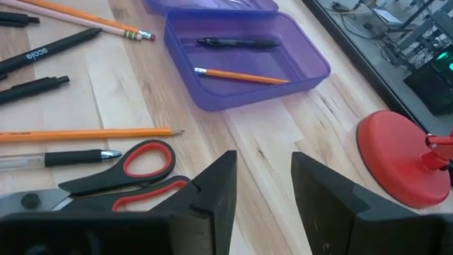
1. gripper to the painted orange pencil near <211, 72>: go left or go right?
Left
2. gripper to the black pen near <26, 58>: go left or go right?
Left
3. gripper to the red-handled scissors near <67, 198>: go left or go right?
Left
4. wrist cam: the red-handled scissors near <67, 198> above or below the jaws' center line, how far
Use millimetres.
Down: 67 mm
5. gripper pushed 31 mm where it points... still short of the red-handled scissors near <67, 198>?
Yes
